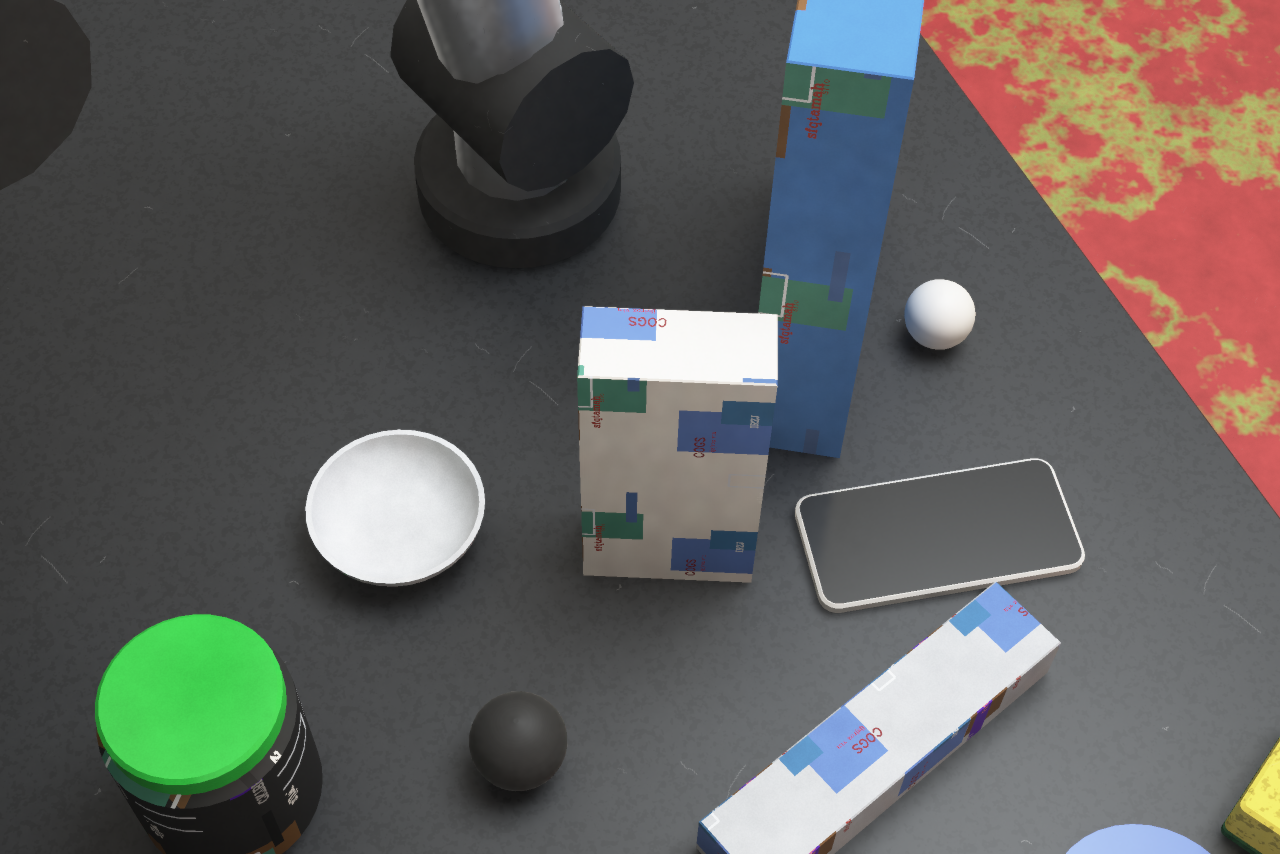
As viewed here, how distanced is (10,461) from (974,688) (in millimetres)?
531

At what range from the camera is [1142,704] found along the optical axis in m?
0.911

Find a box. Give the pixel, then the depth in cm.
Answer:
[832, 203], 81.6 cm

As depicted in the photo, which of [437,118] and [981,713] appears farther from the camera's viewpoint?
[437,118]

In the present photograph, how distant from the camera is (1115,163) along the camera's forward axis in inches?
88.35

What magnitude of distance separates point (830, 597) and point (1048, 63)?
157.3 cm

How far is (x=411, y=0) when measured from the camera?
0.984 m

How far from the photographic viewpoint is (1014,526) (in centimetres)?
95.8

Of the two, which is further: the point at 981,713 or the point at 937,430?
the point at 937,430

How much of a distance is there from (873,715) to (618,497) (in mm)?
162

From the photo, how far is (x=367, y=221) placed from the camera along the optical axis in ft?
3.539

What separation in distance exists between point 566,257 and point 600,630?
0.799 feet

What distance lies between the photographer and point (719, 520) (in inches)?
35.18

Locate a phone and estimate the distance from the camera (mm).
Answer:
(937, 535), 955 mm

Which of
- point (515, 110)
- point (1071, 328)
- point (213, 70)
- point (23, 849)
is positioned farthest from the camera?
point (213, 70)

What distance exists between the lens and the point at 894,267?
1064 mm

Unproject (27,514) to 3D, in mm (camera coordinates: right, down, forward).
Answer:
(-329, 47, 965)

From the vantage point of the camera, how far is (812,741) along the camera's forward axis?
860mm

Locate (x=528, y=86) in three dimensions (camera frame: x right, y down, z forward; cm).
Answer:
(-5.9, -17.9, 94.3)
